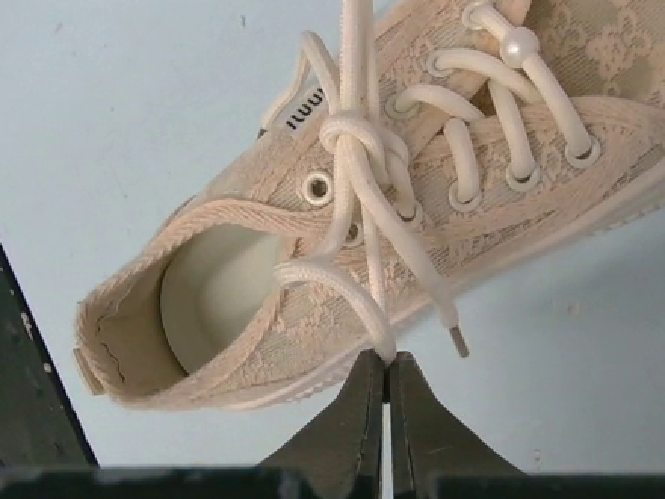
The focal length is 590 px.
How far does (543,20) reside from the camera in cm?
16.6

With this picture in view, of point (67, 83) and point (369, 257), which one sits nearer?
point (369, 257)

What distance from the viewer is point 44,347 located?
32.2cm

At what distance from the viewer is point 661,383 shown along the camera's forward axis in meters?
0.185

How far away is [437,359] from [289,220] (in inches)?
3.69

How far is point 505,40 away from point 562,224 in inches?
1.96

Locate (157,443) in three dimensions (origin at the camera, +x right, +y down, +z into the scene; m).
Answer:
(-0.085, 0.095, 0.291)

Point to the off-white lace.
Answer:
[374, 269]

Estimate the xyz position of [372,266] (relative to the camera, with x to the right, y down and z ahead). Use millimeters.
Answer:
(11, 5, 152)

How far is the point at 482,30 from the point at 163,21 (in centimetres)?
16.4

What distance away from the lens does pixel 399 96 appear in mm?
158

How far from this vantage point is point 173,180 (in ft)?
0.899

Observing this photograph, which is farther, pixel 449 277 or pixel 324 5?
pixel 324 5

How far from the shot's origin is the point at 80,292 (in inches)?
12.04

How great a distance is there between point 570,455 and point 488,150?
0.391 ft

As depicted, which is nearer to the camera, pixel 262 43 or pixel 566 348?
pixel 566 348

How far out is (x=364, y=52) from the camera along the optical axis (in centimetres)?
14.3

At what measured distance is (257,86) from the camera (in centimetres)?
25.1
